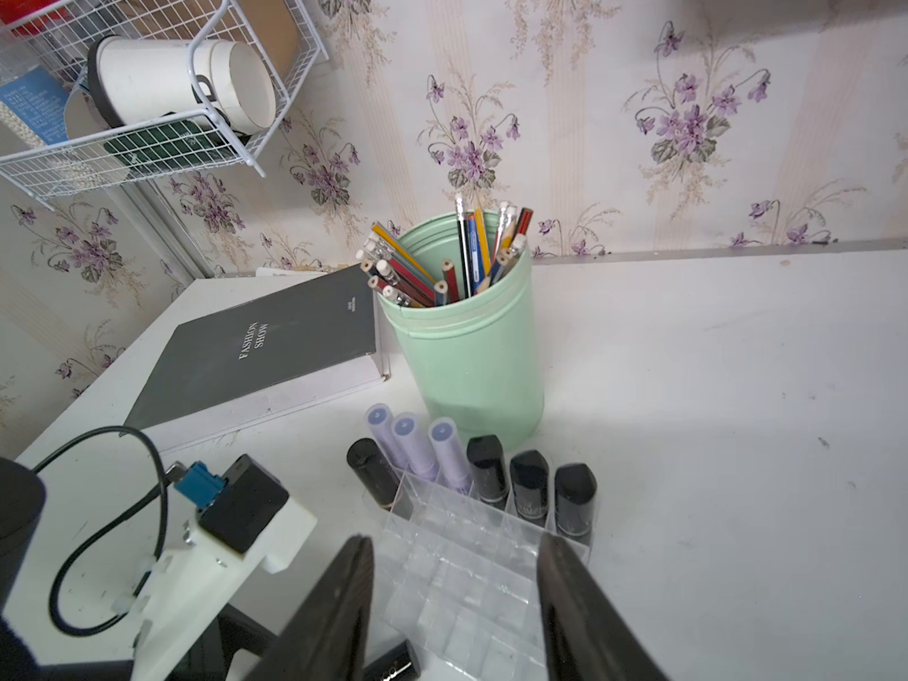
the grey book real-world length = 10.6 inches.
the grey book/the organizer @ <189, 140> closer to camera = The organizer.
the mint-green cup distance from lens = 9.1 inches.
